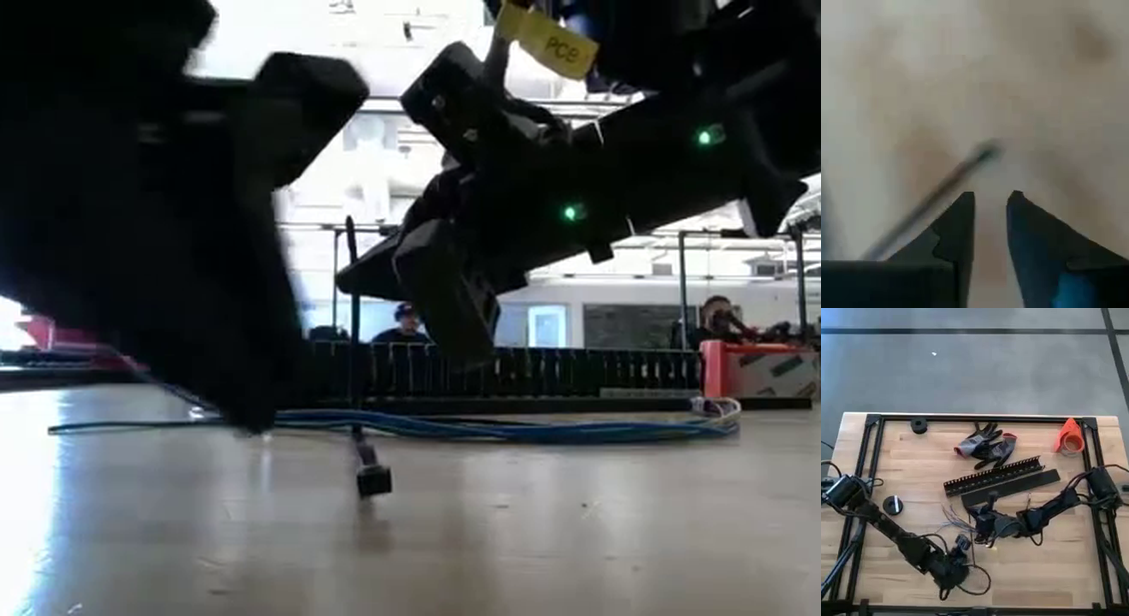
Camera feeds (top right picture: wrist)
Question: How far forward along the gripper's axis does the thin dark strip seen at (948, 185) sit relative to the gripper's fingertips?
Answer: 0.035 m

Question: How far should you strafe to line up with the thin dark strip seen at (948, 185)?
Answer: 0.021 m to the left

